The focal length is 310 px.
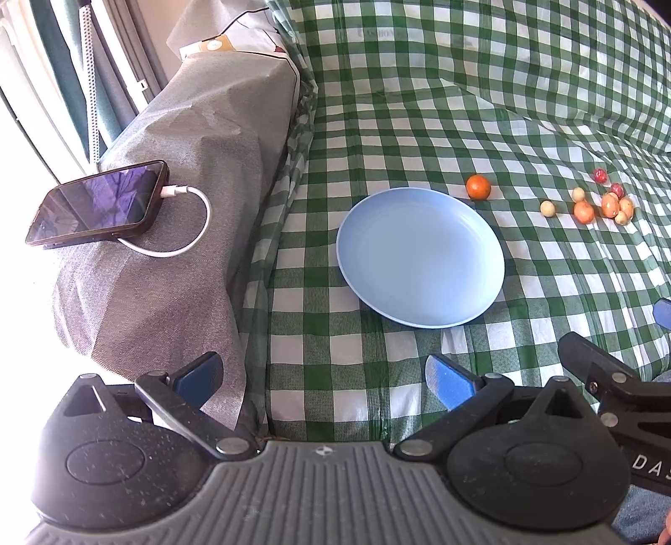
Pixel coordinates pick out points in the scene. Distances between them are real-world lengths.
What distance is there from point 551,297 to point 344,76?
1.779ft

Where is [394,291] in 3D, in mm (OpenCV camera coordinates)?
(75, 14, 335)

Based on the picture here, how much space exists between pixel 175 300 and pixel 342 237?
201 millimetres

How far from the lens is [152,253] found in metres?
0.21

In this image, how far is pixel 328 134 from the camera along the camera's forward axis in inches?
19.92

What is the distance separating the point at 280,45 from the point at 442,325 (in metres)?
0.52

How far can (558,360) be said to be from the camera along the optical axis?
0.28 metres

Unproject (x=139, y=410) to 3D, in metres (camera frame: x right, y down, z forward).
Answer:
(-0.060, 0.042, 0.081)

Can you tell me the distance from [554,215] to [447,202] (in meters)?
0.20

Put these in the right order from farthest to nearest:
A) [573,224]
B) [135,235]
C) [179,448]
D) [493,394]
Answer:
[573,224] → [135,235] → [493,394] → [179,448]

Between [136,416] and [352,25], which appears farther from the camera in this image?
[352,25]

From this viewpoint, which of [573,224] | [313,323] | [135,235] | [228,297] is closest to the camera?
[135,235]

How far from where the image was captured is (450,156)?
18.06 inches

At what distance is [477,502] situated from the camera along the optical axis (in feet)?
0.13

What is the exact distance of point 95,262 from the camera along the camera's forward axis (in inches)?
7.66

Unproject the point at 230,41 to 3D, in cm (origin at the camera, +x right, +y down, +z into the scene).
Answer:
(-18.6, -45.9, 45.3)

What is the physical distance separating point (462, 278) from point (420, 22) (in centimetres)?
51.8

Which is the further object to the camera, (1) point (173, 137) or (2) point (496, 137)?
(2) point (496, 137)

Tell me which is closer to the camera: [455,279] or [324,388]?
[324,388]

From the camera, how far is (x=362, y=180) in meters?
0.44

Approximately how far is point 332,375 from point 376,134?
1.336 feet

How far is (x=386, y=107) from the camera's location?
53.6cm

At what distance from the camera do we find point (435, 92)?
20.22 inches
